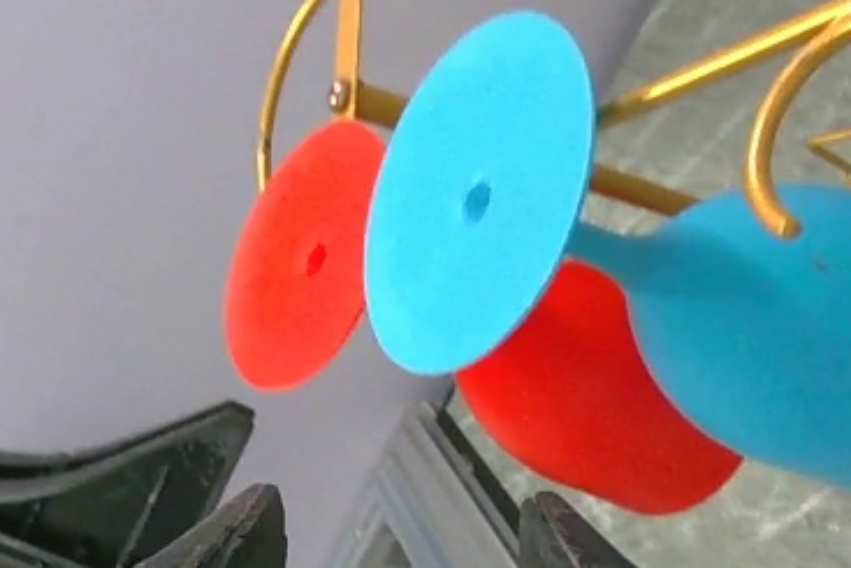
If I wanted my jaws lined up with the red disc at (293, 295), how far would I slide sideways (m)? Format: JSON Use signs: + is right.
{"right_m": -0.037}

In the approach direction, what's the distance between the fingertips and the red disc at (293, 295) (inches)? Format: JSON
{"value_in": 3.8}

